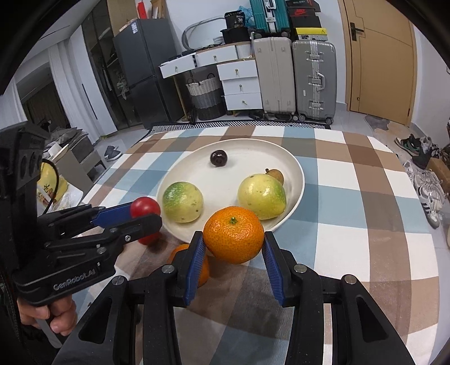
- Depth estimate for the white oval plate located at [249, 156], please. (Unit: inches)
= 10.9
- check: width of the orange located at [233, 232] < 3 in? (yes/no)
= yes
- Depth reading at the dark cherry located at [219, 157]? (Unit: inches)
= 10.4
